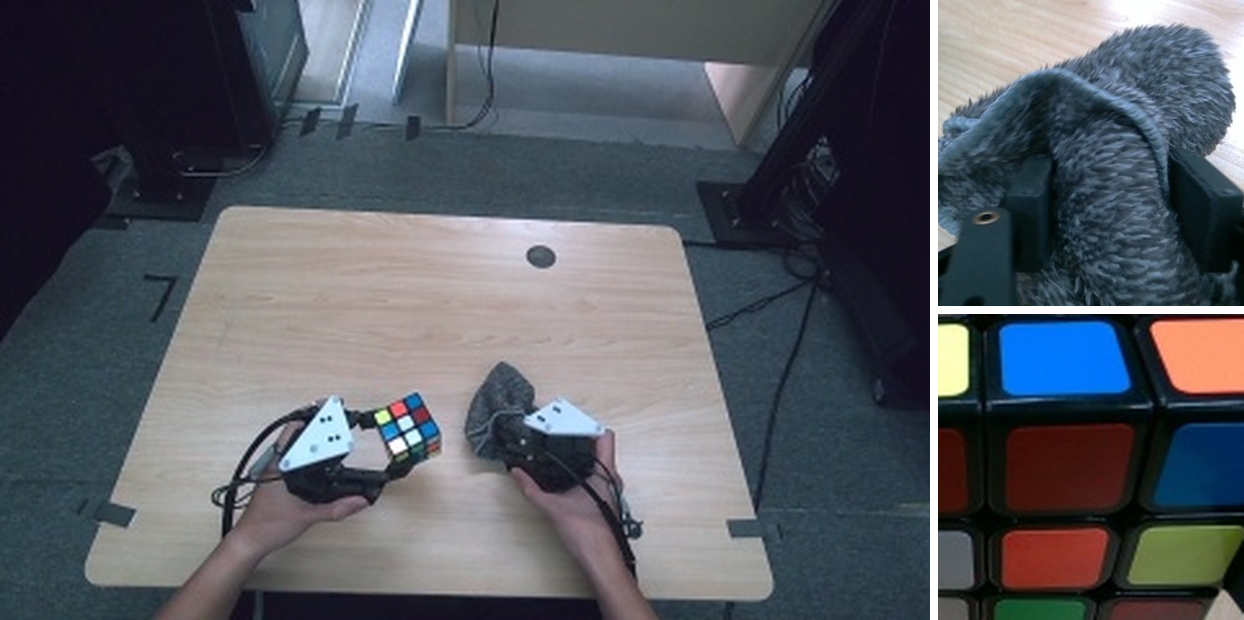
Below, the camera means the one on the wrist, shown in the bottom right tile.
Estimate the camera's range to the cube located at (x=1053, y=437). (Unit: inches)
about 2.4 inches
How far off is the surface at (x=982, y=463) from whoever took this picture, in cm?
about 6.2 centimeters
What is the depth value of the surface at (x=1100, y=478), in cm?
about 6.6 centimeters
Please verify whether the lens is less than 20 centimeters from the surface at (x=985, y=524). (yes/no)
yes
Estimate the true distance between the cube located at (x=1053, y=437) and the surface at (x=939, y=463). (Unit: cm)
about 1.3 centimeters
